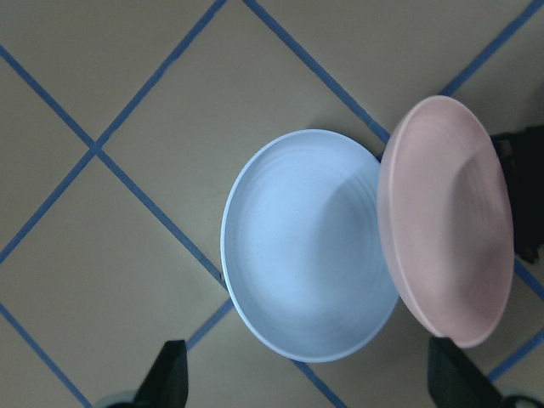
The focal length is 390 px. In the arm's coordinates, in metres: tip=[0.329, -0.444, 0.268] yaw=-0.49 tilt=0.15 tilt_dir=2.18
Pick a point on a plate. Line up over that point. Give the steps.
Plate: at (312, 291)
Going straight down, the gripper lands at: (321, 251)
Offset right in the image ≈ -0.010 m
Offset up in the image ≈ -0.039 m
Image right, in the arm's axes = (cos(yaw), sin(yaw)) = (cos(-0.49), sin(-0.49)) = (0.882, -0.471)
Image up, in the arm's axes = (-sin(yaw), cos(yaw)) = (0.471, 0.882)
Move = offset right × image right + offset up × image up = -0.010 × (0.882, -0.471) + (-0.039) × (0.471, 0.882) = (-0.027, -0.030) m
New position = tip + move = (0.329, -0.444) + (-0.027, -0.030) = (0.302, -0.474) m
Length of the move = √((-0.027)² + (-0.030)²) = 0.040 m
Already lined up (within 0.02 m)? 0.040 ≥ 0.02, so no
